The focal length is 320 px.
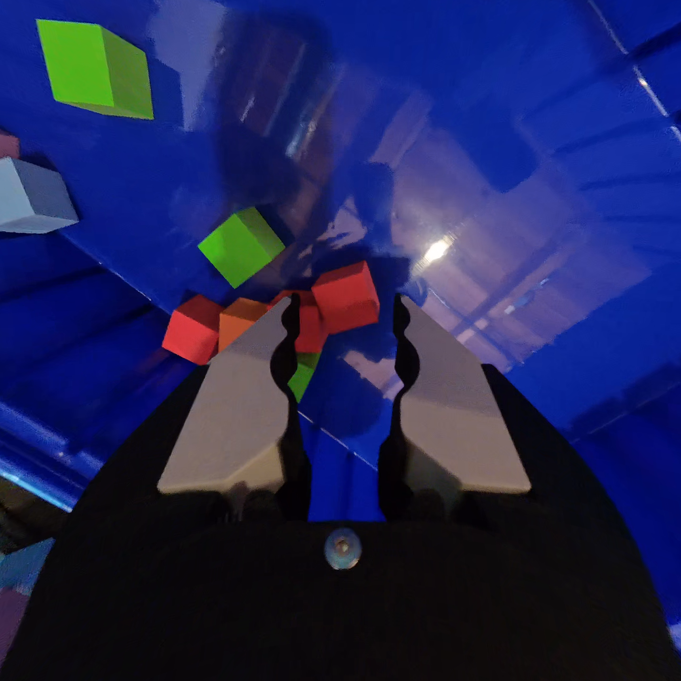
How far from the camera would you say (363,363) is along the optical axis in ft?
0.64

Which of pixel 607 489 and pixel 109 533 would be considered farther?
pixel 607 489

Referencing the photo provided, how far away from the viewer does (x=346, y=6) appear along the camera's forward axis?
0.12 m

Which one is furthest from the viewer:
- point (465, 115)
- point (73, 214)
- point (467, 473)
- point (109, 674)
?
point (73, 214)

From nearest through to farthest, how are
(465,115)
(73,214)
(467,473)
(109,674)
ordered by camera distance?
1. (109,674)
2. (467,473)
3. (465,115)
4. (73,214)

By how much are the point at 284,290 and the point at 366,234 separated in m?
0.05

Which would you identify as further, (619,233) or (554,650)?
(619,233)

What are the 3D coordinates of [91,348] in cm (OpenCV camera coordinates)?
(-11.4, 0.3, 14.8)

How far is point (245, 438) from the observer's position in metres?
0.07

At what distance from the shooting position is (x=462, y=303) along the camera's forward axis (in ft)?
0.57

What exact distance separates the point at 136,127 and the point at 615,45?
20.7 centimetres

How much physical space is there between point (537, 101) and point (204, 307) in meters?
0.18

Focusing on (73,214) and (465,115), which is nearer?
(465,115)

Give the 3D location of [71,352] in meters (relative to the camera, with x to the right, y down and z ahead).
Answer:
(-0.117, 0.005, 0.141)

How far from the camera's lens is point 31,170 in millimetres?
146

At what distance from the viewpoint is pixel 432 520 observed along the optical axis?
5.7 centimetres

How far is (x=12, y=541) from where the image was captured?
18.0 centimetres

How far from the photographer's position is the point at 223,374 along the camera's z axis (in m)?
0.09

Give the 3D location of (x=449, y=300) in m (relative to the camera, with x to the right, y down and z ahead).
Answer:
(0.060, -0.023, 0.173)

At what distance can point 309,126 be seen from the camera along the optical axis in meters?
0.14

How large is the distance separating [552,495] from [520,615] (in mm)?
25

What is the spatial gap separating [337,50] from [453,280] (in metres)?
0.12

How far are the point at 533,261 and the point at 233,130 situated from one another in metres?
0.16
